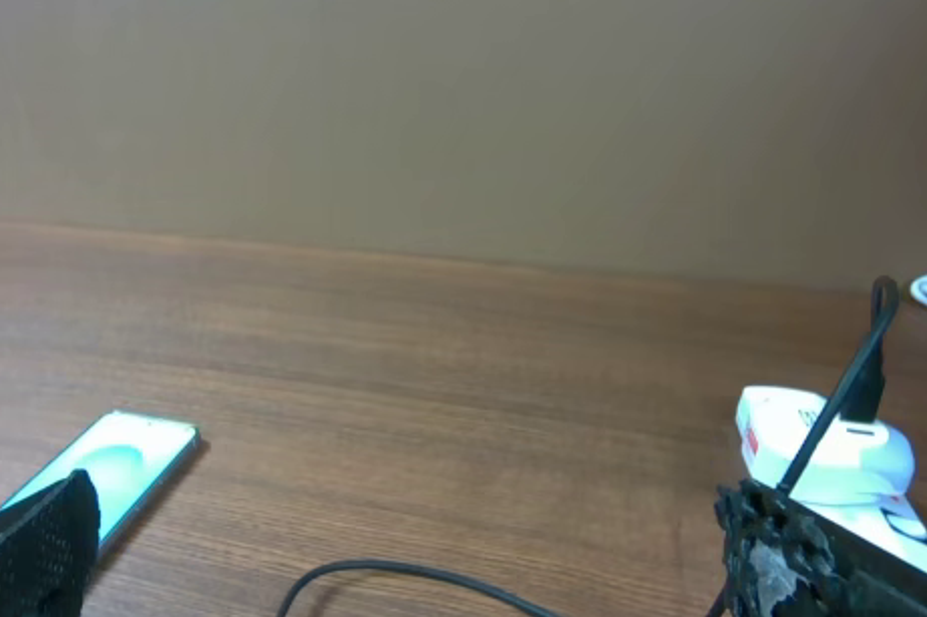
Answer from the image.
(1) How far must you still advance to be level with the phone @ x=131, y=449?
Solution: 0.225 m
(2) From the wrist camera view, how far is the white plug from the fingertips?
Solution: 0.301 m
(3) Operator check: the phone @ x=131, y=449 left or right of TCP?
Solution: Left
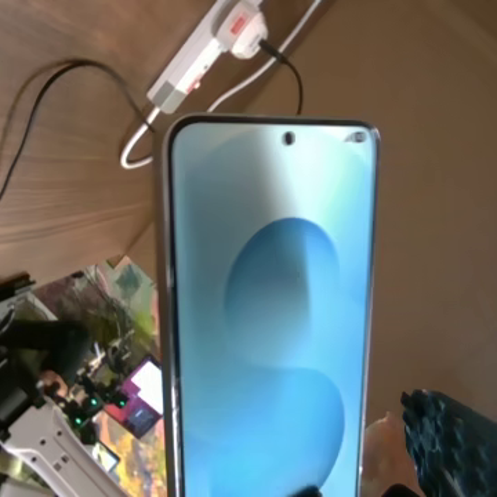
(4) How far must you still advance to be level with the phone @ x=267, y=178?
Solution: 0.041 m
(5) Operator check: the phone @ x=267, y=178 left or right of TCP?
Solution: Right
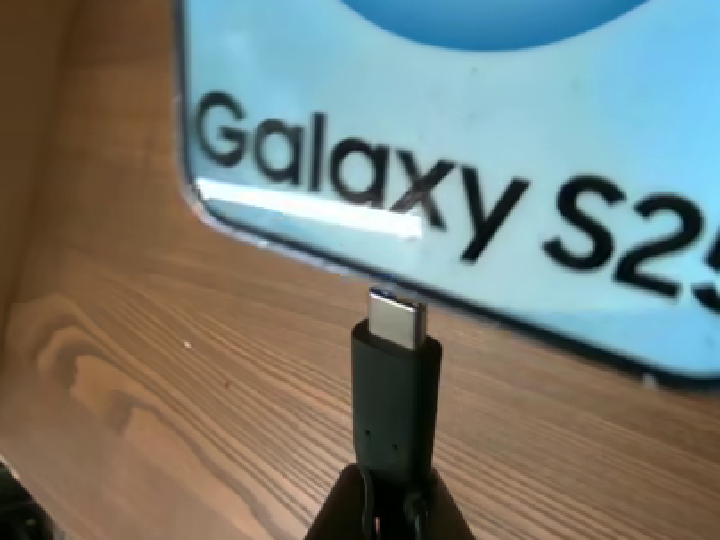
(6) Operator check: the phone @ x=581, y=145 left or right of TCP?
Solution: Right
